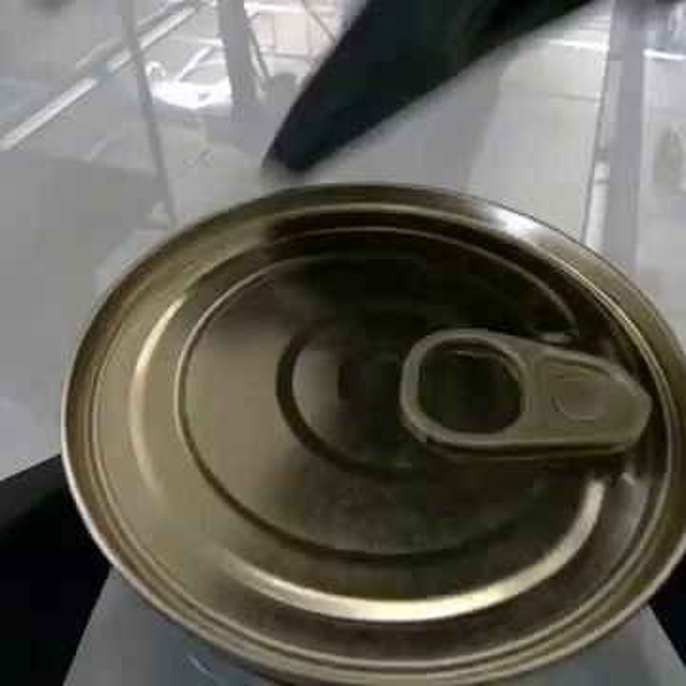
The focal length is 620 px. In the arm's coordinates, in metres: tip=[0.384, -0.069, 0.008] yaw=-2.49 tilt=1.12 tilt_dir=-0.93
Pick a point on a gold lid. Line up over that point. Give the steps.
Gold lid: pixel (382, 423)
Going straight down, the gripper lands at: (367, 456)
Error right in the picture ~ 0.000 m
Error up in the picture ~ -0.010 m (as if seen from straight overhead; perspective puts the point's pixel above the landing spot)
Picture right, in the arm's axes = (cos(yaw), sin(yaw)) = (cos(-2.49), sin(-2.49)) = (-0.795, -0.606)
Picture up, in the arm's axes = (-sin(yaw), cos(yaw)) = (0.606, -0.795)
Move = error right * picture right + error up * picture up = 0.000 * (-0.795, -0.606) + (-0.010) * (0.606, -0.795) = (-0.006, 0.008) m
Target = tip + move = (0.384, -0.069) + (-0.006, 0.008) = (0.378, -0.061) m
Distance to move = sqrt((-0.006)**2 + 0.008**2) = 0.010 m
Lined up to begin with (within 0.02 m)? 0.010 < 0.02, so yes
